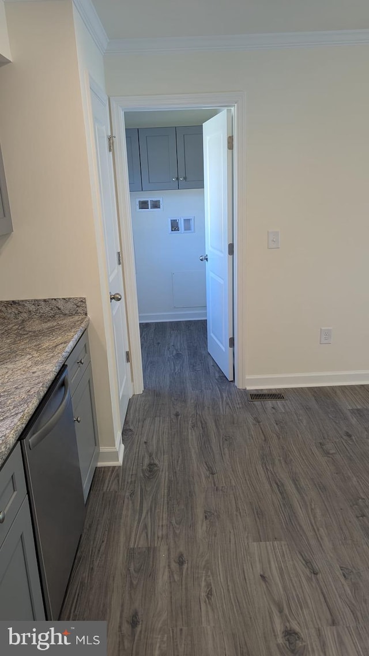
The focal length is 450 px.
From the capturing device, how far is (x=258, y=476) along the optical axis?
249cm

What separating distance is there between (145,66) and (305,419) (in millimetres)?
2610

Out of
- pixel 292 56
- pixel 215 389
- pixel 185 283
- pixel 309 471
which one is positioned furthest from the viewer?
pixel 185 283

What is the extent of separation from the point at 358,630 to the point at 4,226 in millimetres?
2191

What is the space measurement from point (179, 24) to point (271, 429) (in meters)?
2.55

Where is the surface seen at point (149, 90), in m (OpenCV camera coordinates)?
(-0.24, -1.60, 3.02)

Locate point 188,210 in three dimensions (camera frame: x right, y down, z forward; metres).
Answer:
(0.04, -1.41, 5.38)

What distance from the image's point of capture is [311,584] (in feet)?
5.91

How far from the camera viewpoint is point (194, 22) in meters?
2.61

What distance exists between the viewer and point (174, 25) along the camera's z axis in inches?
104

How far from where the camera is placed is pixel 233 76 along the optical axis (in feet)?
9.91

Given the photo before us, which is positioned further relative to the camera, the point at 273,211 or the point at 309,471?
the point at 273,211

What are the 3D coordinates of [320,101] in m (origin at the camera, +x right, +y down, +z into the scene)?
(0.93, -1.56, 3.09)

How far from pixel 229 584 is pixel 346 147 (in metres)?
2.85

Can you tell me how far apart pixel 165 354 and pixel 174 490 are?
2.18m

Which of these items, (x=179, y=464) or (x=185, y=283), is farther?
(x=185, y=283)

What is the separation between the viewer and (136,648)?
1573 millimetres

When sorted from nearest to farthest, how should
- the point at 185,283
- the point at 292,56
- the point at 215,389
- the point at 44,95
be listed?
the point at 44,95 < the point at 292,56 < the point at 215,389 < the point at 185,283

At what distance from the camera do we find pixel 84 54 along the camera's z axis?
223 centimetres

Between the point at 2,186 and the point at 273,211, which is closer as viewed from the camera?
the point at 2,186

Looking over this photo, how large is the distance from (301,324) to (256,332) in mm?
357

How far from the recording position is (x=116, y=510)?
7.43 ft

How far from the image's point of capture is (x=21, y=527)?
4.17ft
